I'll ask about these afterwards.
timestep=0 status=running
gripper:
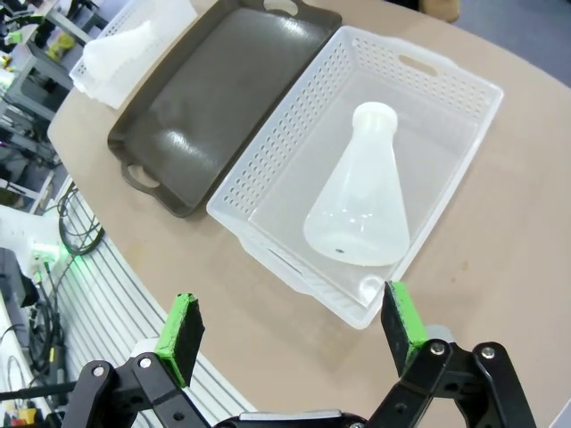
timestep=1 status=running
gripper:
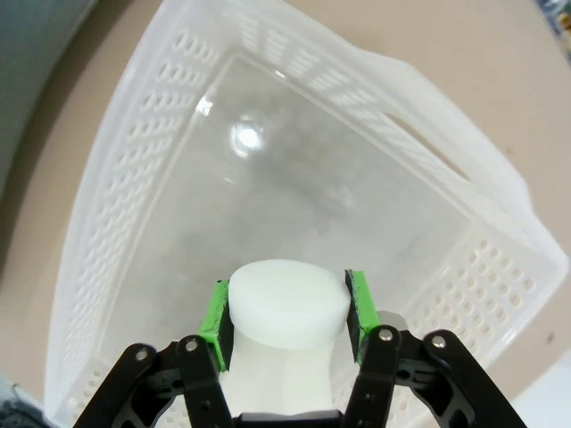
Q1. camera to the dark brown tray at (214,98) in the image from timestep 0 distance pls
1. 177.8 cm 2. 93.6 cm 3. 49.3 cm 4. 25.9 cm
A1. 3

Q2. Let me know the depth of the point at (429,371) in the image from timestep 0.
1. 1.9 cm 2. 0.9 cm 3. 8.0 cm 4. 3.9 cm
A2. 3

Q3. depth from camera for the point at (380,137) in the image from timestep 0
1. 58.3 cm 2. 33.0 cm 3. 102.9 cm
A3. 2

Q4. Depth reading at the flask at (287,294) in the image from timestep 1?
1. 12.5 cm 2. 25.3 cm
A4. 1

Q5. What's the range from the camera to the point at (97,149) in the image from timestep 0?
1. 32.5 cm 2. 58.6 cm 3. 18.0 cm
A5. 2

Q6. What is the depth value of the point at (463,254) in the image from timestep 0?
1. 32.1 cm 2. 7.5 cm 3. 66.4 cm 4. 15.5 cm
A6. 1

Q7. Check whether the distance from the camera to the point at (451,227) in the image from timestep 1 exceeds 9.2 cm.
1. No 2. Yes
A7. 2

